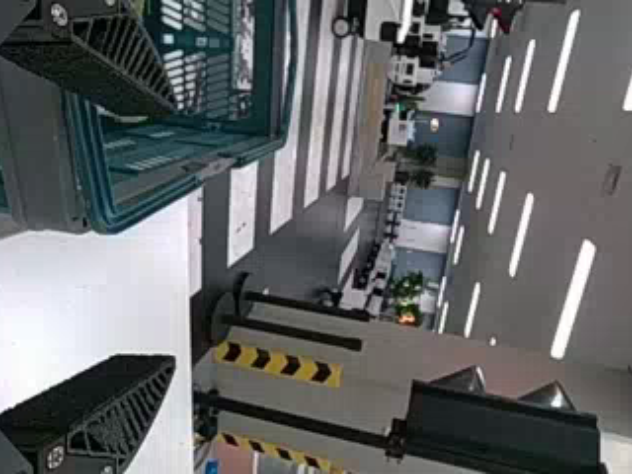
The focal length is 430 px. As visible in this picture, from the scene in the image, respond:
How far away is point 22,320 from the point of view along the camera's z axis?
376 mm

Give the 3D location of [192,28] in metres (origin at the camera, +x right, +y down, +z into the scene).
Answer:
(-0.130, -0.221, 0.456)

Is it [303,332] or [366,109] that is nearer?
[303,332]

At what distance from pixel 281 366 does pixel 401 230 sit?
39.061 feet

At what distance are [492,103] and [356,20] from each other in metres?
7.855

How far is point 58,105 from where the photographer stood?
0.647 ft

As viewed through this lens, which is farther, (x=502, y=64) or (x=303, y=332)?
(x=502, y=64)

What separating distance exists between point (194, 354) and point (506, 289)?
5.381 metres

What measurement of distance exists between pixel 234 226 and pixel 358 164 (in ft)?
14.503

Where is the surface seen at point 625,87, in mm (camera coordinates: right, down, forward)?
(2698, -1305, 3575)

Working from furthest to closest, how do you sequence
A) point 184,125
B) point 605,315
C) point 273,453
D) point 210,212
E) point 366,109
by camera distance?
point 366,109, point 605,315, point 273,453, point 210,212, point 184,125

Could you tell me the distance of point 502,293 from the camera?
258.45 inches

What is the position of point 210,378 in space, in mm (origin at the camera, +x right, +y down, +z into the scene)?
(-654, 880, 2697)

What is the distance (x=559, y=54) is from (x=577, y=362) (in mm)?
4650

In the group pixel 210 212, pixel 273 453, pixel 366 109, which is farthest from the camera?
pixel 366 109

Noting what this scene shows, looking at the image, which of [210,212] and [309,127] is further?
[309,127]

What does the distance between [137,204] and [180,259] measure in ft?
1.284

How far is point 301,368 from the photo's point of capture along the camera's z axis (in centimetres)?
256.0

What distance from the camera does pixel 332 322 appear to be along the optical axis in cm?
319.3

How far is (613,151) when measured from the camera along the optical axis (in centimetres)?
362.3

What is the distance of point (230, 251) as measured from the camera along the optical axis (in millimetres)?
2665

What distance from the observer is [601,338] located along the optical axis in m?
3.283

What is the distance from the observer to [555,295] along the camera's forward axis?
4.403 m
